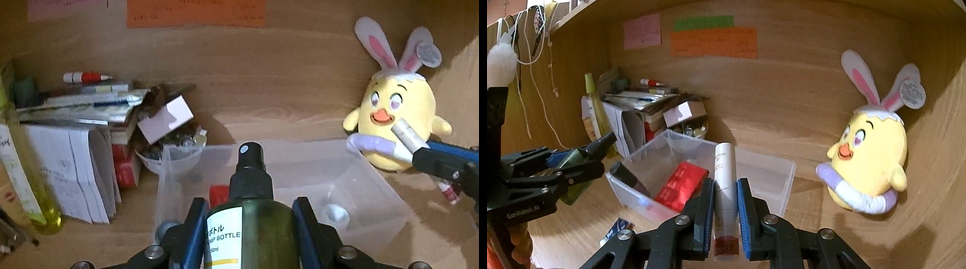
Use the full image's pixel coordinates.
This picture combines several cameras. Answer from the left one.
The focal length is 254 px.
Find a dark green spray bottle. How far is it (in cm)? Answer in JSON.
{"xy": [254, 254], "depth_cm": 8.5}
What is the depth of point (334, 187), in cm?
37.2
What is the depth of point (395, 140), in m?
0.36
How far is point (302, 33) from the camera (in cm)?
38.5
